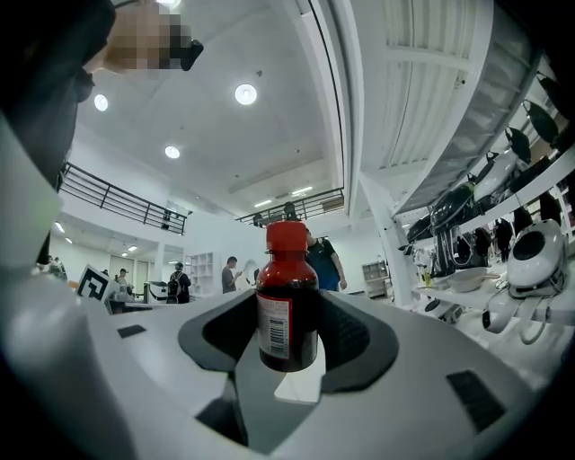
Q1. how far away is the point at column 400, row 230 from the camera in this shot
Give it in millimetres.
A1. Roughly 1360 millimetres

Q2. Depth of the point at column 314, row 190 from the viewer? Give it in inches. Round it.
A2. Roughly 316 inches

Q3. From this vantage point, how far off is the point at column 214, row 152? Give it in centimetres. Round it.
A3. Roughly 468 centimetres

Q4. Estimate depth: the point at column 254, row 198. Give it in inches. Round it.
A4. Roughly 323 inches

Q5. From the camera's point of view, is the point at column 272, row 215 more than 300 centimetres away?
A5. Yes

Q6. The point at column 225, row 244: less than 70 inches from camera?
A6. No

